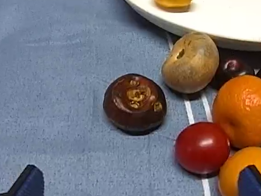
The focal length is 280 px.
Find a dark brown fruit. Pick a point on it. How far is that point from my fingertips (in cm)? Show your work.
Where the fingertips would meet: at (138, 164), depth ~ 13.1 cm
Dark brown fruit: at (135, 102), depth ~ 18.0 cm
Forward = object depth - fingertip depth = 18.0 - 13.1 = 4.9 cm
Right of the fingertips ~ -0.2 cm
Down from the fingertips ~ -2.8 cm
Straight-line distance = sqrt(forward**2 + right**2 + down**2) = sqrt(4.9**2 + (-0.2)**2 + (-2.8)**2) = 5.6 cm
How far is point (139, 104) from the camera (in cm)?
18.0
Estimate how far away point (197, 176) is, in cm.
16.3
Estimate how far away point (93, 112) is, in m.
0.197
